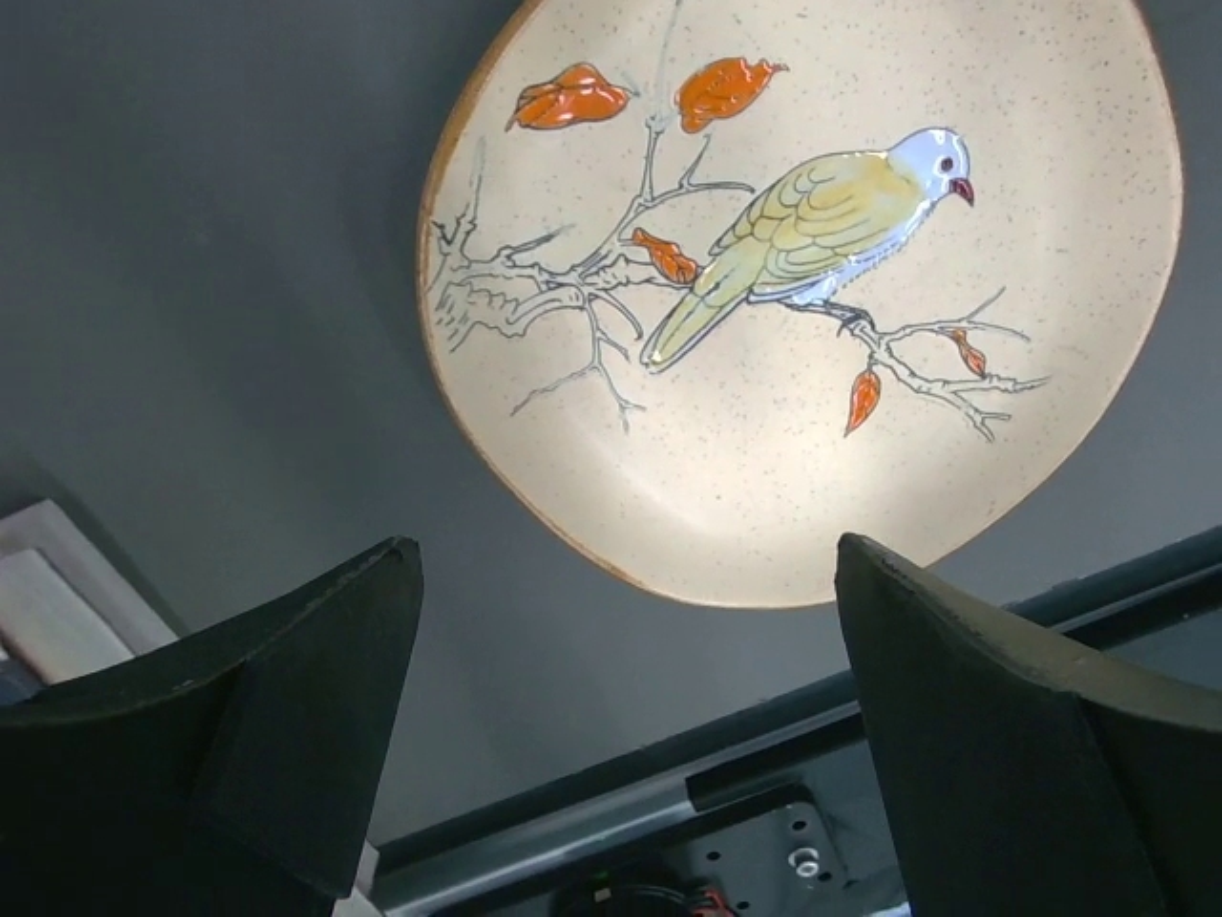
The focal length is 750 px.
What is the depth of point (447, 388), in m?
0.199
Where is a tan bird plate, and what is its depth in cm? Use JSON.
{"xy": [787, 276], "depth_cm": 21.2}
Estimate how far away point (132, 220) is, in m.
0.196
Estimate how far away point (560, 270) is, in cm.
20.3
